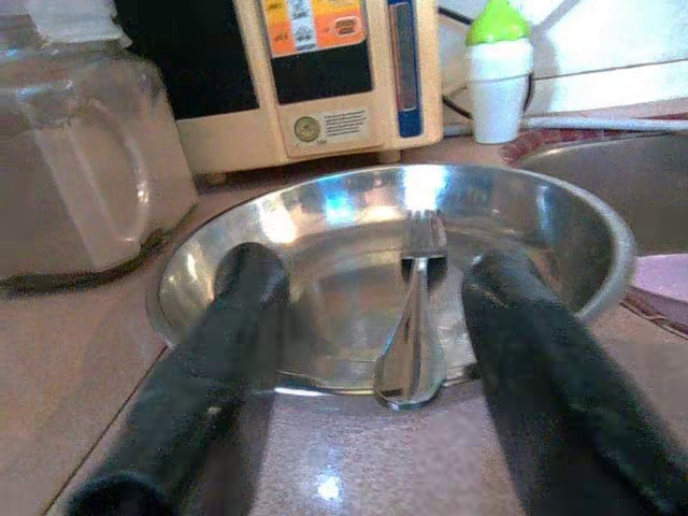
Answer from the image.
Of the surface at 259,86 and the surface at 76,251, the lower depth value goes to the surface at 76,251.
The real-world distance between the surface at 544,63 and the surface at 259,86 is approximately 297 millimetres.
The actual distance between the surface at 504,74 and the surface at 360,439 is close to 317 millimetres.
